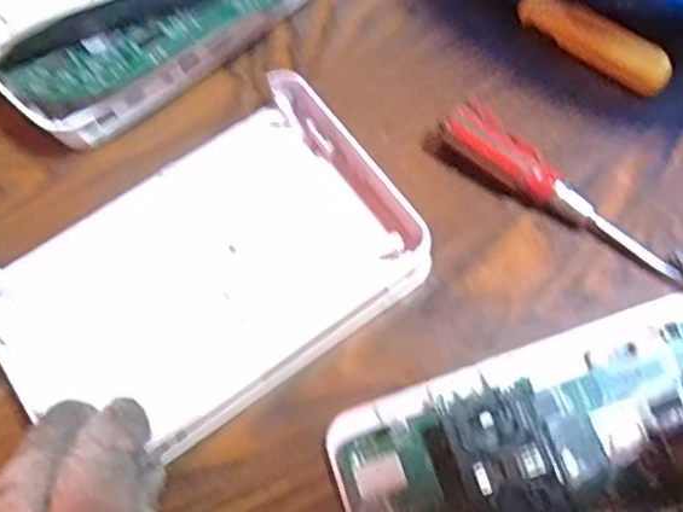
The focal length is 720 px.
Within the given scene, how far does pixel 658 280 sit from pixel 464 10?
0.18m

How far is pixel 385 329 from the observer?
0.32 m

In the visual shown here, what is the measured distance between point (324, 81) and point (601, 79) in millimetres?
144

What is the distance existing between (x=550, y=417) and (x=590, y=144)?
0.14m

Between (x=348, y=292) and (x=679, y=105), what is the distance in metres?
0.19

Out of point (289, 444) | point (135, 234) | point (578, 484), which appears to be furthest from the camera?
point (135, 234)

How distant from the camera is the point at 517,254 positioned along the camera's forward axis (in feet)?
1.09

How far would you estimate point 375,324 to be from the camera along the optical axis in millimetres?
323

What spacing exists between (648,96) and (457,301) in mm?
146

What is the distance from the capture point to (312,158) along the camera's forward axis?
0.36 meters

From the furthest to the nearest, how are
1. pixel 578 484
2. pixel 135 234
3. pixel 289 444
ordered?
pixel 135 234 → pixel 289 444 → pixel 578 484

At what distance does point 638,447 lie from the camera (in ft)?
0.93

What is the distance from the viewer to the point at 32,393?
0.30m

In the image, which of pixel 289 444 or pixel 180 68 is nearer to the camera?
pixel 289 444

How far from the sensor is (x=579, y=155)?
0.34 meters

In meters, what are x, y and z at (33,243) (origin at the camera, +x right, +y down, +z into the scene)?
(-0.145, -0.006, 0.347)

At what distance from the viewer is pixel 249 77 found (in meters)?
0.38

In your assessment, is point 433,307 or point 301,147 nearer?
point 433,307

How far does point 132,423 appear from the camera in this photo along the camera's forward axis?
28.7cm

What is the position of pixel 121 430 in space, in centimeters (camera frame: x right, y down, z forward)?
(-8.2, 6.6, 27.5)

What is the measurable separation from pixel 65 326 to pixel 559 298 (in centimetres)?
22.1

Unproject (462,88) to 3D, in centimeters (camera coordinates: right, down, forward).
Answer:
(6.2, -8.6, 36.6)

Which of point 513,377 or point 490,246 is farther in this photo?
point 490,246
